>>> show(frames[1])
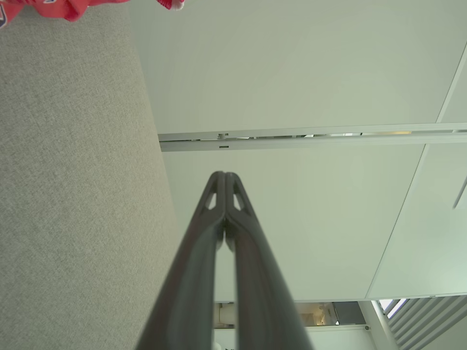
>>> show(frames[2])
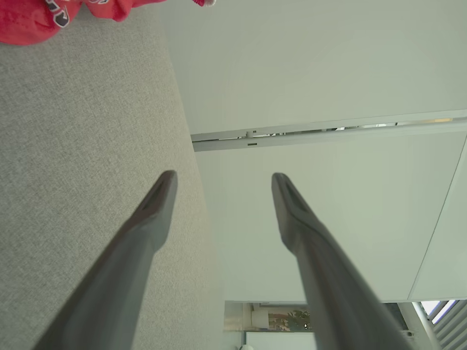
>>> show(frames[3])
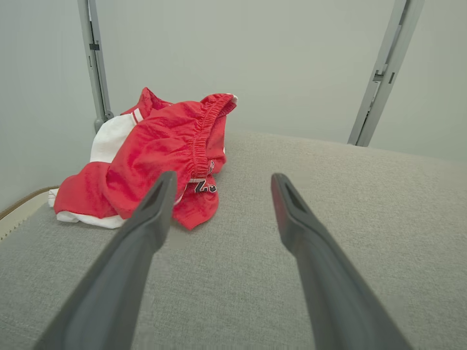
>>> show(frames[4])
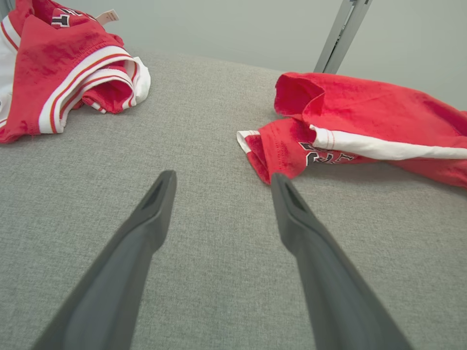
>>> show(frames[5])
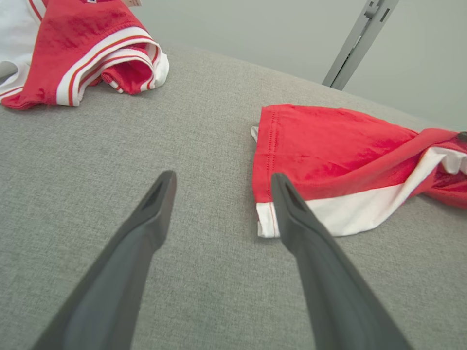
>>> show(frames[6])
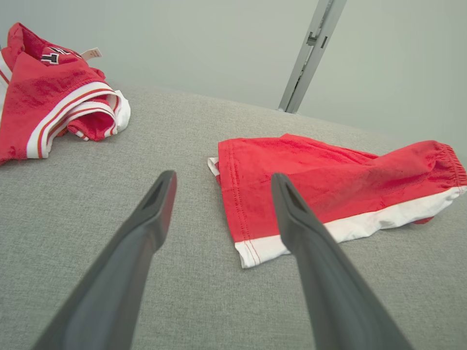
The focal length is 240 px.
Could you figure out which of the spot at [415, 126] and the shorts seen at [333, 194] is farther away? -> The spot at [415, 126].
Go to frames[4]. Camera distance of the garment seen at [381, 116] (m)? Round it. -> 0.26 metres.
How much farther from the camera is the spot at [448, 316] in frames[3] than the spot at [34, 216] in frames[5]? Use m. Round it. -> 0.08 metres.
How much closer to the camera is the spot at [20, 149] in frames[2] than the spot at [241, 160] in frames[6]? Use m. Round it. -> 0.14 metres.
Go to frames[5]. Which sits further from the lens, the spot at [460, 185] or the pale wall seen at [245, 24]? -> The pale wall seen at [245, 24].
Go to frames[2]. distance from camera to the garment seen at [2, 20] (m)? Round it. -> 0.11 metres.
